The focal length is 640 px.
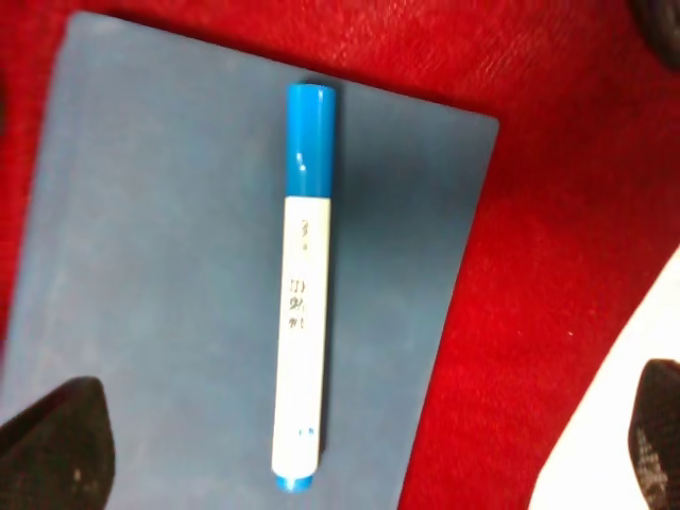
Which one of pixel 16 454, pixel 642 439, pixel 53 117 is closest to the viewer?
pixel 16 454

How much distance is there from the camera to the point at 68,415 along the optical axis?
106mm

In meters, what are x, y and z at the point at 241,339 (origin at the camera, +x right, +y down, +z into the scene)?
(-0.035, 0.027, 0.215)

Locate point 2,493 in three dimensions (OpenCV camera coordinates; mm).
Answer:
(-47, 32, 89)

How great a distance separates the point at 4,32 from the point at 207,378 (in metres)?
0.126

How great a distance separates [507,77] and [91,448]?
17.3cm

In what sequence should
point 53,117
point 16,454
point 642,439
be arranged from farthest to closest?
1. point 53,117
2. point 642,439
3. point 16,454

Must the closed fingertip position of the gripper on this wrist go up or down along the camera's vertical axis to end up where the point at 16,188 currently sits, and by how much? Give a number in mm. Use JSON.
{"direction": "up", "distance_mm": 52}

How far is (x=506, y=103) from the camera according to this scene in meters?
0.220

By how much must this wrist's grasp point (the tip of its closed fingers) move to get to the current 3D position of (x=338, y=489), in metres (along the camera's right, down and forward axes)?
(-0.006, 0.049, 0.098)

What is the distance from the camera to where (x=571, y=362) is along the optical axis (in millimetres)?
233

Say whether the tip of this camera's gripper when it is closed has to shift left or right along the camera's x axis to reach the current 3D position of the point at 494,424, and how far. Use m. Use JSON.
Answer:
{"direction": "right", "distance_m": 0.050}

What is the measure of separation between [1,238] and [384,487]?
15.1 centimetres

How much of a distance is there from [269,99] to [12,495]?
0.148 m

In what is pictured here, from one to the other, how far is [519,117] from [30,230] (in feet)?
0.543

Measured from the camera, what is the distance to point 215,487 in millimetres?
217

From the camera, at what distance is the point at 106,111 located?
0.676 ft

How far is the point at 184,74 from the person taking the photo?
20.7cm

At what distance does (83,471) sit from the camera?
11.1 centimetres

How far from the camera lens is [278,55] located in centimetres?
21.1

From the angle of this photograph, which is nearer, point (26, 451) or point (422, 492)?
point (26, 451)

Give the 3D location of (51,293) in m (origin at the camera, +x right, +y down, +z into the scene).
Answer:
(-0.095, 0.011, 0.209)

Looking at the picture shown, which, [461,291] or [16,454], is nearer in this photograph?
[16,454]

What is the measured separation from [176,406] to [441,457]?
0.094 meters

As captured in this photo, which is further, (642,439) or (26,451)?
(642,439)

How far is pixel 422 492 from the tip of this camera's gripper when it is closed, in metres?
0.122

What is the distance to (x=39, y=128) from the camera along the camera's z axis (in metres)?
0.206
